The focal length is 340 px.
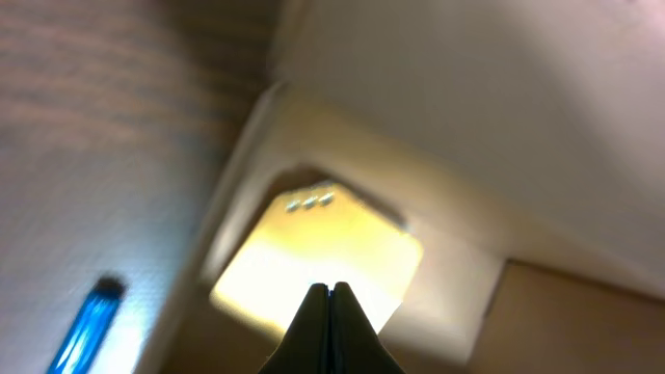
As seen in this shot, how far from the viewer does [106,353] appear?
0.160 metres

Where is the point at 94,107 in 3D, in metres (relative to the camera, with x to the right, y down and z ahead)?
(-0.110, -0.036, 0.156)

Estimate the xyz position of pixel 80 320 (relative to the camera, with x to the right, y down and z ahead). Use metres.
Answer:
(-0.110, 0.060, 0.148)

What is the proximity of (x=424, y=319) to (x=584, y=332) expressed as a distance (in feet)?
0.263

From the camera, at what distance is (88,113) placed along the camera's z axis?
0.510 ft

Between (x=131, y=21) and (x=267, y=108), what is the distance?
0.246 ft

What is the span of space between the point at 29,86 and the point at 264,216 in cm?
11.9

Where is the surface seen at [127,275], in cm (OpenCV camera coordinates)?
(-9.8, 4.4, 16.2)

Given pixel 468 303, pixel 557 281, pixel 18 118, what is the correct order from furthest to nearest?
pixel 468 303, pixel 557 281, pixel 18 118

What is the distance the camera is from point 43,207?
0.152 m

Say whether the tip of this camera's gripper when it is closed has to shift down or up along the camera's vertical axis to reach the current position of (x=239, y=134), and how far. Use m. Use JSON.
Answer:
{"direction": "up", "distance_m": 0.061}

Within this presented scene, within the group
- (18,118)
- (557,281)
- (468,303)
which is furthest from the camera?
(468,303)

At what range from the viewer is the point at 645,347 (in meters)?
0.141

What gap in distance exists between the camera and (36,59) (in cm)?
14.9

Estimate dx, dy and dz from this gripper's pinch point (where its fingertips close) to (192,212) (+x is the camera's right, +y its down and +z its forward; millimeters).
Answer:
(-69, -21, 75)

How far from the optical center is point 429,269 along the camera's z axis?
20.8cm

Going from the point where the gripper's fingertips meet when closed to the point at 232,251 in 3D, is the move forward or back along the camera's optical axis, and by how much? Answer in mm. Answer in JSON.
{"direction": "forward", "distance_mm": 80}

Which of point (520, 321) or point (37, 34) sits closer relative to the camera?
point (37, 34)

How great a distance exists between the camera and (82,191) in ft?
0.511

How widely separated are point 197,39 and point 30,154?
3.62 inches

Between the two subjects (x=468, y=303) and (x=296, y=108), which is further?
(x=468, y=303)

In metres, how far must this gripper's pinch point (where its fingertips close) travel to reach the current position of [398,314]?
0.123

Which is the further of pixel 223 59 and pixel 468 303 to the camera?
pixel 468 303

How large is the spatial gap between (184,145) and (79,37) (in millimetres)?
66

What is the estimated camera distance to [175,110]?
16.6 cm

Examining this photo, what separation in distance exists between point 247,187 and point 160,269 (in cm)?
5.9

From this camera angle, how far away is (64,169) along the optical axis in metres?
0.153
